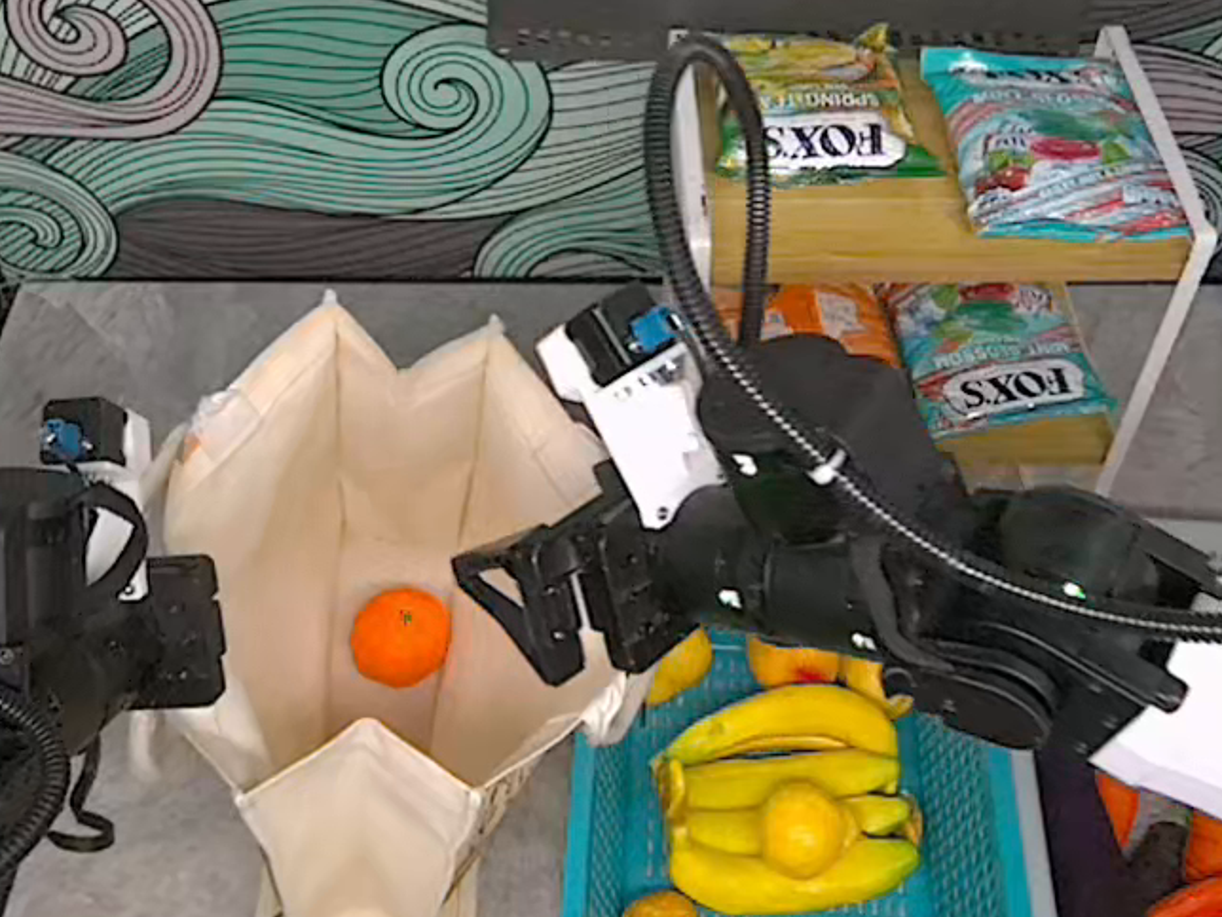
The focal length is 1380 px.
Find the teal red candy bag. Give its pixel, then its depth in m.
(1059, 150), 0.790 m
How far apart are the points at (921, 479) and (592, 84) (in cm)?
70.7
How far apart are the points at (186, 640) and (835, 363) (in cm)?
34.0
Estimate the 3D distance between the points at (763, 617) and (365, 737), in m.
0.232
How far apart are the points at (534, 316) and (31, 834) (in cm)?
88.6
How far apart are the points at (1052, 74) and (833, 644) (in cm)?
49.4
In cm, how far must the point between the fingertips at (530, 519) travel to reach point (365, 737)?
13.2
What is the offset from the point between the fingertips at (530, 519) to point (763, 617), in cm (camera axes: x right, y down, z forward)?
9.3, 2.7, -12.4
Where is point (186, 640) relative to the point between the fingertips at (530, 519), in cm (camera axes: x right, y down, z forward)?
-15.8, 5.5, -1.2
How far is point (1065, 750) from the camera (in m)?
0.461
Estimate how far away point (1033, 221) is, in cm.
77.5
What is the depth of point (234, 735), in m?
0.699
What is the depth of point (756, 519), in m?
0.482
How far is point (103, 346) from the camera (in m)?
1.198
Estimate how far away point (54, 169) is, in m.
1.181
